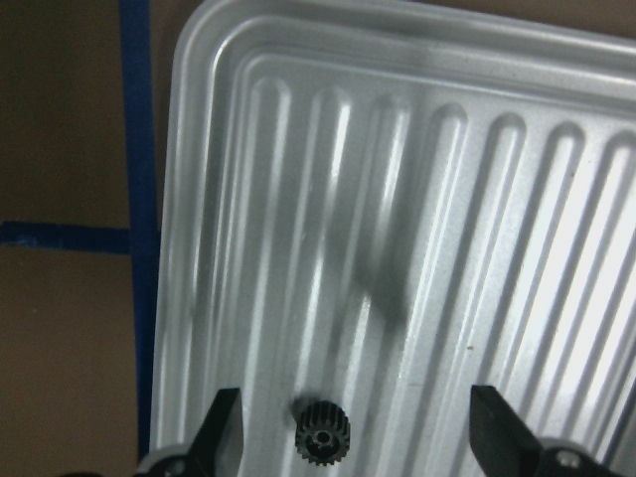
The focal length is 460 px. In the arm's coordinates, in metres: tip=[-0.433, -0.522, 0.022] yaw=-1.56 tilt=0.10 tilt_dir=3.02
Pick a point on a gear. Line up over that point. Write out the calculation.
Gear: pixel (323, 431)
Spot straight below the gripper: (350, 371)
Offset right in the picture ≈ -0.011 m
Offset up in the picture ≈ -0.022 m
Picture right, in the arm's axes = (cos(yaw), sin(yaw)) = (cos(-1.56), sin(-1.56)) = (0.011, -1.000)
Picture up, in the arm's axes = (-sin(yaw), cos(yaw)) = (1.000, 0.011)
Move = offset right × picture right + offset up × picture up = -0.011 × (0.011, -1.000) + (-0.022) × (1.000, 0.011) = (-0.022, 0.011) m
Goal = tip + move = (-0.433, -0.522) + (-0.022, 0.011) = (-0.455, -0.511) m
Length of the move = √((-0.022)² + 0.011²) = 0.025 m
Lined up to begin with (within 0.02 m)? 0.025 ≥ 0.02, so no
